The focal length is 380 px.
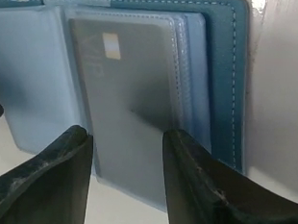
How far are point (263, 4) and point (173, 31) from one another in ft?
0.101

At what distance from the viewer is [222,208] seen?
0.068 metres

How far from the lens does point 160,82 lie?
0.144 metres

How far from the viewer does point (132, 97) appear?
157mm

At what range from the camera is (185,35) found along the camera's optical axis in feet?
0.426

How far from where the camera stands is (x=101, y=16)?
0.487 ft

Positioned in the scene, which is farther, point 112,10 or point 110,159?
point 110,159

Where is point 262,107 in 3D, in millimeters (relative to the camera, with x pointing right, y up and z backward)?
(40, 2, -135)

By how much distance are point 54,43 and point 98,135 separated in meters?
0.048

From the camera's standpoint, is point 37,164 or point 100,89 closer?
point 37,164

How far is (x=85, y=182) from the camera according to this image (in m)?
0.131

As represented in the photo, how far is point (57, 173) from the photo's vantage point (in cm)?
9.2

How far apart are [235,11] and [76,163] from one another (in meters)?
0.070

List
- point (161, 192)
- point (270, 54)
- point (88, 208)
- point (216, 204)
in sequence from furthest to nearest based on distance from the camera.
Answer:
point (88, 208)
point (161, 192)
point (270, 54)
point (216, 204)

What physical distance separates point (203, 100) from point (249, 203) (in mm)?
69

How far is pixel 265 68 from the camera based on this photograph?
12.8 cm

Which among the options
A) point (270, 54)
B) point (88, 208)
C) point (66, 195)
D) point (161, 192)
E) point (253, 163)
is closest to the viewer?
point (66, 195)

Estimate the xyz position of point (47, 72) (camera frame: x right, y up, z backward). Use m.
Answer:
(-0.050, 0.019, -0.183)

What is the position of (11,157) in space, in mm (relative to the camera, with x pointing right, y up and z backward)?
(-104, -35, -284)

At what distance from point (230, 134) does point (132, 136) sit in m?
0.045

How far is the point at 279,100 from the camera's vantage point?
13.0 centimetres

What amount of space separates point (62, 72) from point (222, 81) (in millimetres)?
79

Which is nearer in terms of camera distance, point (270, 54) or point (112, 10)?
point (270, 54)
